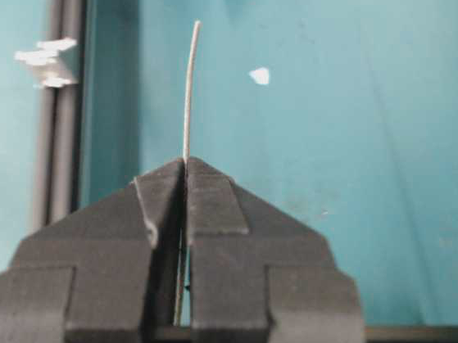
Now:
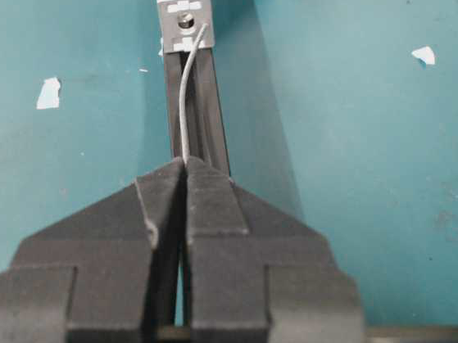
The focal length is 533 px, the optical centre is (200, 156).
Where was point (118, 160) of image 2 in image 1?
[22, 158]
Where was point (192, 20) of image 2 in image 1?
[53, 67]
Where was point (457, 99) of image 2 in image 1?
[275, 116]
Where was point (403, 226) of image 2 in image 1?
hidden
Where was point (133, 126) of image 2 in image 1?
[36, 131]
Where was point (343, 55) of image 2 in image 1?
[199, 75]
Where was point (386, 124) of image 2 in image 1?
[216, 135]
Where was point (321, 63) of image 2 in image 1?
[181, 81]
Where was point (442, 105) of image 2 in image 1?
[262, 120]
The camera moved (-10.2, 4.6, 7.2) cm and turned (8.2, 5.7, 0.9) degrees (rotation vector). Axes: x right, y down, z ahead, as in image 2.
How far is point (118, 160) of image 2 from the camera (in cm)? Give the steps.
In image 1: (22, 158)
Lens distortion: small
Corrected for the turn = (22, 158) rotated by (-8.2, -5.7, -0.9) degrees = (-41, 240)
Parallax in x = -41 − 118 = -159 px
Pixels from centre = -41 − 200 = -241 px
Depth = (focal length × move right − pixels from centre × move ahead) ÷ parallax = (533 × (-10.2) − (-241) × 7.2) ÷ (-159) = (-5436.6 − (-1735.2)) ÷ (-159) = -3701.4 ÷ (-159) = 23.3 cm
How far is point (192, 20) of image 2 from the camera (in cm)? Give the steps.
In image 1: (53, 67)
Lens distortion: small
Corrected for the turn = (53, 67) rotated by (-8.2, -5.7, -0.9) degrees = (-4, 145)
Parallax in x = -4 − 192 = -196 px
Pixels from centre = -4 − 200 = -204 px
Depth = (focal length × move right − pixels from centre × move ahead) ÷ parallax = (533 × (-10.2) − (-204) × 7.2) ÷ (-196) = (-5436.6 − (-1468.8)) ÷ (-196) = -3967.8 ÷ (-196) = 20.2 cm
